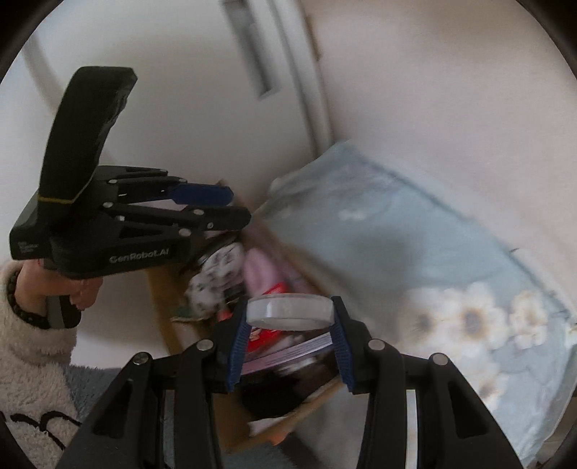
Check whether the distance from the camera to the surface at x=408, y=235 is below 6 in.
No.
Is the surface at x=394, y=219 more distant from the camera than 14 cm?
Yes.
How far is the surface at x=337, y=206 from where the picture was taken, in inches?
The surface at x=337, y=206 sits about 14.9 in away.
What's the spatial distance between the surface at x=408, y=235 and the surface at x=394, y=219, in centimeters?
Just about 3.8 cm.
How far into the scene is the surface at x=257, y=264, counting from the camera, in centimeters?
It's roughly 27.2 cm from the lens.
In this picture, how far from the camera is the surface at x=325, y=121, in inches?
Its depth is about 15.3 in.
